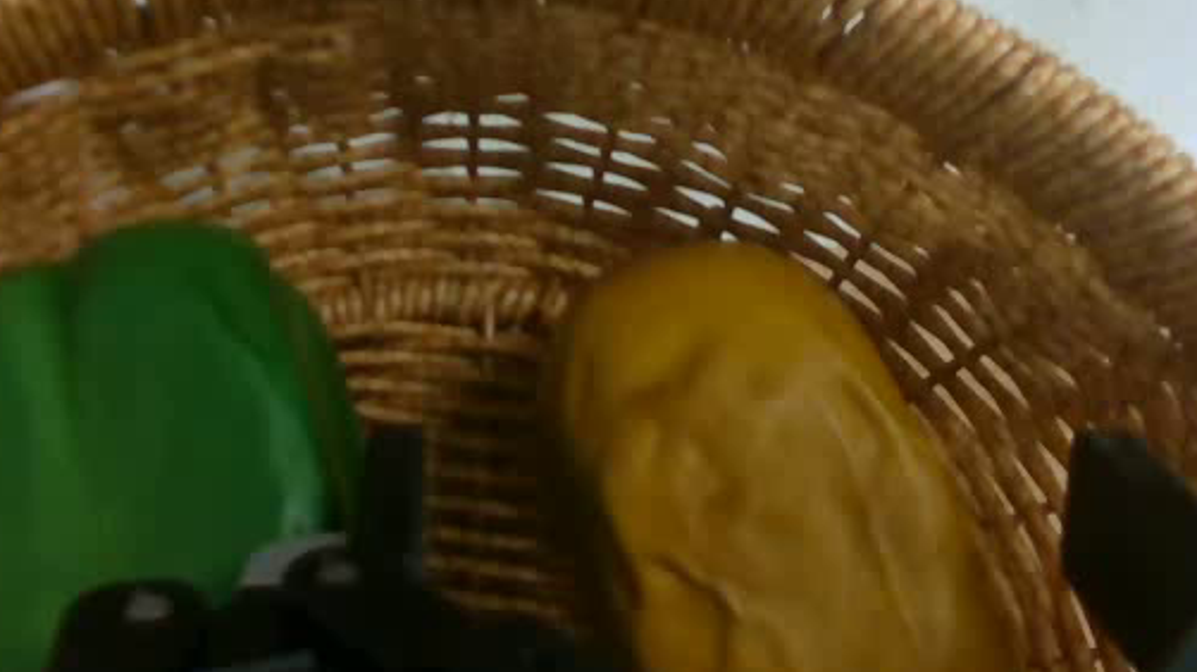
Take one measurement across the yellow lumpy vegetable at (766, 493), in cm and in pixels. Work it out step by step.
Actual size ≈ 4.6 cm
Edges: (617, 542), (937, 438)
Size in pixels = √((937 - 617)² + (542 - 438)²) = 336 px
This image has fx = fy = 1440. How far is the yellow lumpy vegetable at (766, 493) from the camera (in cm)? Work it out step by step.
Depth = focal length · actual size / size in pixels = 1440 · 4.6 / 336 = 19.7 cm
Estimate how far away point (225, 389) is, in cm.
18.6
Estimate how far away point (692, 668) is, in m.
0.18
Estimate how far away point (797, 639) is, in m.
0.18
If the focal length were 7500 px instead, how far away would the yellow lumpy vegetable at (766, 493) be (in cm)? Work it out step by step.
Depth = focal length · actual size / size in pixels = 7500 · 4.6 / 336 = 102.7 cm
